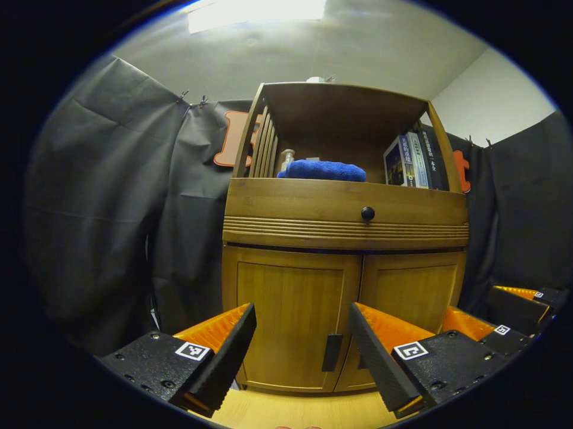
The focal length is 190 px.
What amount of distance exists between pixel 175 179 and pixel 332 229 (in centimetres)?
66.5

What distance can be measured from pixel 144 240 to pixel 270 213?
527 millimetres

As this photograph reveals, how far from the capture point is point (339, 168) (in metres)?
0.382

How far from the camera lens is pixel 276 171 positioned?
754mm

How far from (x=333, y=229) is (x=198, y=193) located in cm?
60.2

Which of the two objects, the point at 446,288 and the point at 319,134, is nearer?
the point at 446,288

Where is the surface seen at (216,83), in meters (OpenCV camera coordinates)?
(-0.422, -0.840, 0.787)

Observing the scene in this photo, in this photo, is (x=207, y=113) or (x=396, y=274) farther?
(x=207, y=113)

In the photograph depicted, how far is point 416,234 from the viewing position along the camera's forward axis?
0.964 ft

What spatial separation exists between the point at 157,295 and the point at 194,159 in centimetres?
65.5

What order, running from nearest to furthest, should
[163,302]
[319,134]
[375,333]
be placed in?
[375,333], [163,302], [319,134]

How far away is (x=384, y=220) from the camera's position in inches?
12.19

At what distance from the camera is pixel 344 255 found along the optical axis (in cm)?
31.9

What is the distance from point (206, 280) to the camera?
0.675 m

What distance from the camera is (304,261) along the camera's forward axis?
1.065 feet

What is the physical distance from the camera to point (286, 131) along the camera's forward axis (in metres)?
0.742

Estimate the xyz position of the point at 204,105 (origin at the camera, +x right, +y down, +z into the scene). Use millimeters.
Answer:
(-462, -670, 809)

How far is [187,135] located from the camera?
74.8cm

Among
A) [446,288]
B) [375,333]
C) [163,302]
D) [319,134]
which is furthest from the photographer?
[319,134]

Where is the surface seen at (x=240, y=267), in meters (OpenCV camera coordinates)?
(-0.087, 0.110, 0.335)

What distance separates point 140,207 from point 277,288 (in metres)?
0.552

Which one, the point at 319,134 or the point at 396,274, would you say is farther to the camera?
the point at 319,134

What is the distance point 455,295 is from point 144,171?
1.020 metres
